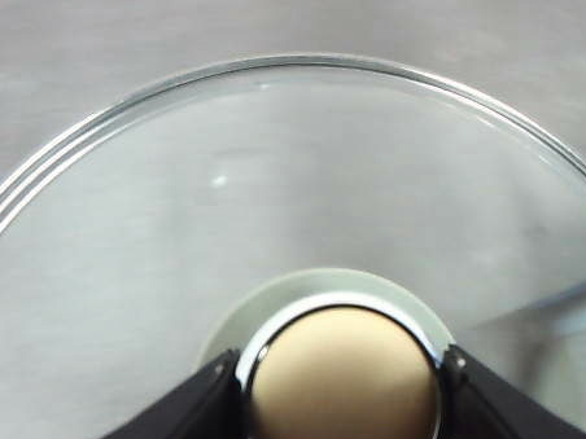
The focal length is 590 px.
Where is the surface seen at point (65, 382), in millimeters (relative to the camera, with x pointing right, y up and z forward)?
(-150, -109, 402)

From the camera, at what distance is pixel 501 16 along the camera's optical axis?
1.581 feet

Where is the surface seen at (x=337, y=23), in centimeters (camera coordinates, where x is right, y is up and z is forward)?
(3.7, 16.2, 49.4)

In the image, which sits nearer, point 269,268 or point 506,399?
point 506,399

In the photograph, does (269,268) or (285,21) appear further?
(285,21)

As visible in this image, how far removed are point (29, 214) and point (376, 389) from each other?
15.53 inches

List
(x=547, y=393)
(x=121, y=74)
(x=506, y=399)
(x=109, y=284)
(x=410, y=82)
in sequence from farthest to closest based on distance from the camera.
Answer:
(x=121, y=74), (x=109, y=284), (x=547, y=393), (x=410, y=82), (x=506, y=399)

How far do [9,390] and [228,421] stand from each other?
1.096 ft

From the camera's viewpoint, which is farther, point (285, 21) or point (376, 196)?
point (285, 21)

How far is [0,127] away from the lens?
452 millimetres

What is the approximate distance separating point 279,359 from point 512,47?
1.420ft

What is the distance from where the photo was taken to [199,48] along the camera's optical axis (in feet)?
1.574

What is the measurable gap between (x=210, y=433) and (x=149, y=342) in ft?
1.029

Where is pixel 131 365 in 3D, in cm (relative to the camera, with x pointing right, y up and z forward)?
(-10.8, -9.9, 40.5)

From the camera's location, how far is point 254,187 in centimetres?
45.8

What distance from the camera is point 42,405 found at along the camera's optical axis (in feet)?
1.298

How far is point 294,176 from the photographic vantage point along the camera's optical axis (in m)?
0.460

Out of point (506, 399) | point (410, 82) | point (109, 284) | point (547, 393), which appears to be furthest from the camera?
point (109, 284)

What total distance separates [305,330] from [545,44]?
438mm

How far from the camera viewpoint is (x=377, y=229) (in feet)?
1.474

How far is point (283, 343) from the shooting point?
0.117m

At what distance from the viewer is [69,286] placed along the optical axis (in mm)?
431

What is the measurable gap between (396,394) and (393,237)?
339mm
